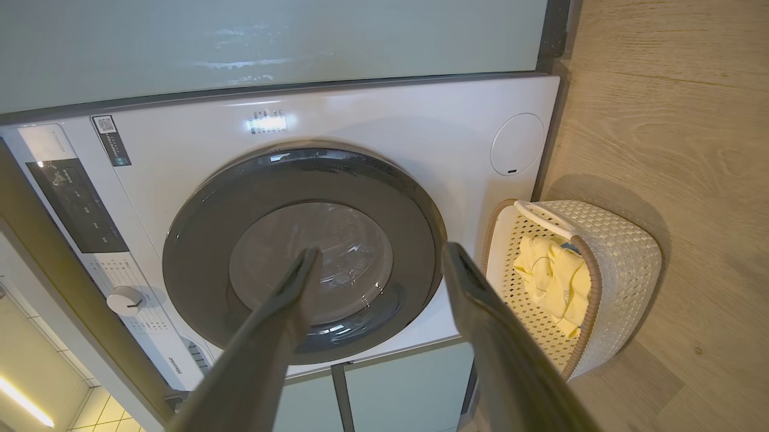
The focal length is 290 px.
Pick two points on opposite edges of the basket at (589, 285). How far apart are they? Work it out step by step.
True size ≈ 25.2 cm
Edges: (523, 201), (629, 335)
Apparent size = √((629 - 523)² + (335 - 201)²) = 171 px
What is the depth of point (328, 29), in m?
0.36
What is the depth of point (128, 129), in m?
0.35
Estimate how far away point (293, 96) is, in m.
0.39
